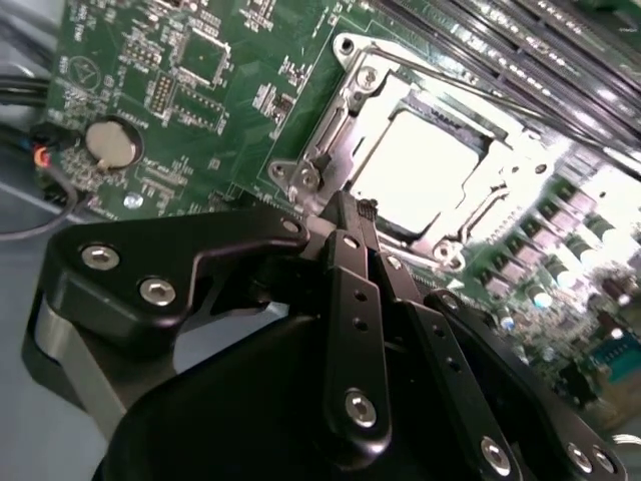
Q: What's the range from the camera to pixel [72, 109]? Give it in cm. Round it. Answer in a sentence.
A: The range from the camera to pixel [72, 109] is 16 cm.
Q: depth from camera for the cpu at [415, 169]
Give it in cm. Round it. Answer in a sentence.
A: The estimated depth of the cpu at [415, 169] from the camera is 16 cm.
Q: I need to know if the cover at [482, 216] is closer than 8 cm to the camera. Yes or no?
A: no
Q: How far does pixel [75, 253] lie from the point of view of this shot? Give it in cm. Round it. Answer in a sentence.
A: The camera is separated from pixel [75, 253] by 7 cm.
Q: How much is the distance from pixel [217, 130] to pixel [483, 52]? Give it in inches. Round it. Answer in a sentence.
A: A straight line from pixel [217, 130] to pixel [483, 52] would be 4 in long.
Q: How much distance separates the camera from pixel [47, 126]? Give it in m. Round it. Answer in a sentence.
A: In this image, the depth of pixel [47, 126] is roughly 0.16 m.
